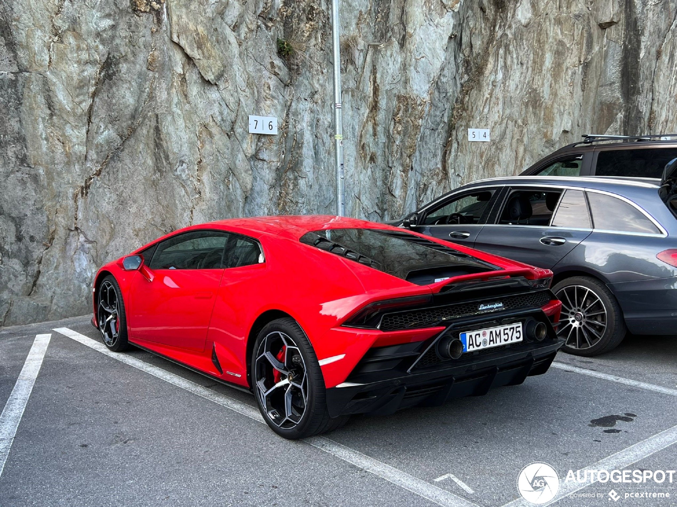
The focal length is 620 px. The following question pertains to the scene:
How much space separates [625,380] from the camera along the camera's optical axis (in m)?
4.86

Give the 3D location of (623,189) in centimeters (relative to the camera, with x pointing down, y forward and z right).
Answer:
(-57, 550, 252)

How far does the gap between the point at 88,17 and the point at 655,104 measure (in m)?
13.7

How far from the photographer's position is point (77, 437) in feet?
12.5

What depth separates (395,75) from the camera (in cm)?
1256

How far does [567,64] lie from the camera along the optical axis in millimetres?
15195

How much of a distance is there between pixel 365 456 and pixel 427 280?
106cm

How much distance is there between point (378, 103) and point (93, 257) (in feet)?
21.3

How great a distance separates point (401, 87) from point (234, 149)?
432 centimetres

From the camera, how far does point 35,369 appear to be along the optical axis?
537cm

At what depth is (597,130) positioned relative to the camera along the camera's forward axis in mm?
15711

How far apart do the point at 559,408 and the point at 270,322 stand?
2065 millimetres

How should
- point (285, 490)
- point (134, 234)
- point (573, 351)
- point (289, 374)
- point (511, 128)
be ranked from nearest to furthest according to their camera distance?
point (285, 490), point (289, 374), point (573, 351), point (134, 234), point (511, 128)

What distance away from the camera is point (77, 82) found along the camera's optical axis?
26.8ft

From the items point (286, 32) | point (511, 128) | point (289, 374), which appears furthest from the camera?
point (511, 128)

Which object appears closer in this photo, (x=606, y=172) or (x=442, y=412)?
(x=442, y=412)

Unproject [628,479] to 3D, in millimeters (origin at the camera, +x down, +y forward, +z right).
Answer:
(1138, 3121, 1455)

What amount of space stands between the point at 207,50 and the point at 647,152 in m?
6.38

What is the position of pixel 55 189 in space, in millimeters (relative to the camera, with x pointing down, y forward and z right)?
(-822, 8023, -3654)

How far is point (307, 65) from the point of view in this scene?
11.1 meters

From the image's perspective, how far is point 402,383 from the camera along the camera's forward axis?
3338 millimetres

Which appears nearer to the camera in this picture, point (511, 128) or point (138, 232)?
point (138, 232)

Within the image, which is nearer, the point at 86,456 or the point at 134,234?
the point at 86,456
